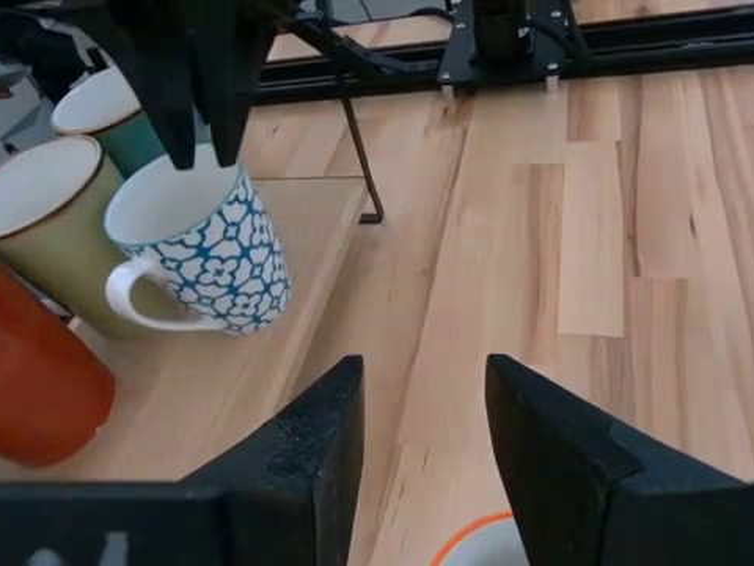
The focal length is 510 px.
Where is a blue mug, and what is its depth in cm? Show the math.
Position in the image: (186, 219)
Edges: (115, 242), (277, 238)
Size in pixels = √((277 - 115)² + (242 - 238)²) = 162 px
True size ≈ 9.4 cm
Depth = focal length · true size / size in pixels = 510 · 9.4 / 162 = 29.6 cm
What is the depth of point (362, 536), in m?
0.291
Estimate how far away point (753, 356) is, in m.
0.304
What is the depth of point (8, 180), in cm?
31.6
